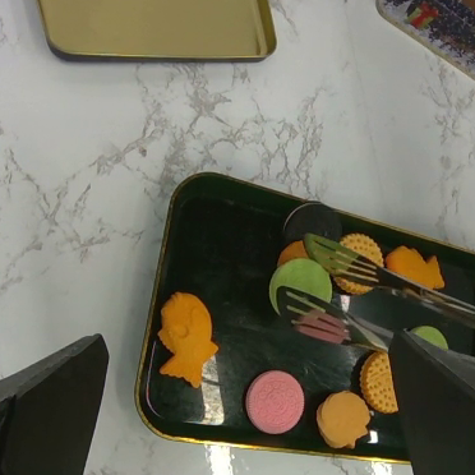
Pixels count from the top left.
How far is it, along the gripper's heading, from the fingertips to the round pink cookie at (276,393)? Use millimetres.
88
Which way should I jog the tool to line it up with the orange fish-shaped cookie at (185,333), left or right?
left
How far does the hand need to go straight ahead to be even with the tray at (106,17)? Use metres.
0.292
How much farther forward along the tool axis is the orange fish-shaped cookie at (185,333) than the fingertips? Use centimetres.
10.5
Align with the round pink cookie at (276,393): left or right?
right
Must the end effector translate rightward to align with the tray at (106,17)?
no
